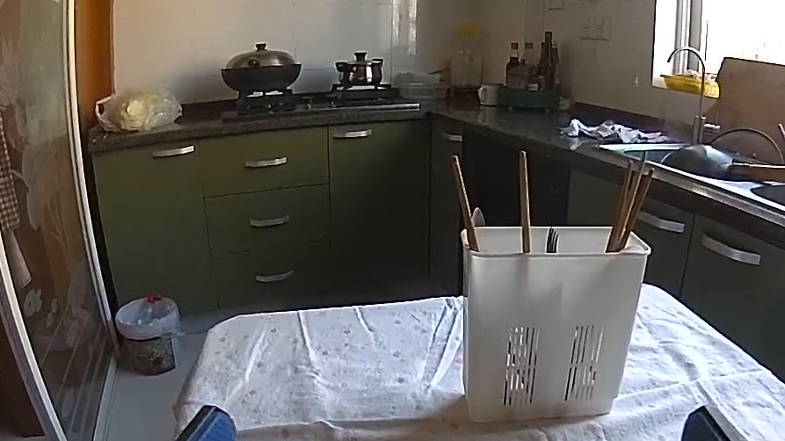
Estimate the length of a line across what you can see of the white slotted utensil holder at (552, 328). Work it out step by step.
Real span ≈ 13.8 cm
Opposite edges: (465, 325), (634, 320)
Span in pixels = √((634 - 465)² + (325 - 320)²) = 169 px
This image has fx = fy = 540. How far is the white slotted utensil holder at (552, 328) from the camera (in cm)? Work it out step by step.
Distance from the camera = focal length × real span / span in pixels = 540 × 13.8 / 169 = 44.1 cm
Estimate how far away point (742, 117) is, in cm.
131.3
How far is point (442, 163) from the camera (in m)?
1.962
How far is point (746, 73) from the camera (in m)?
1.334
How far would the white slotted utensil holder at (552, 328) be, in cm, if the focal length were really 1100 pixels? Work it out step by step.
Distance from the camera = focal length × real span / span in pixels = 1100 × 13.8 / 169 = 89.8 cm
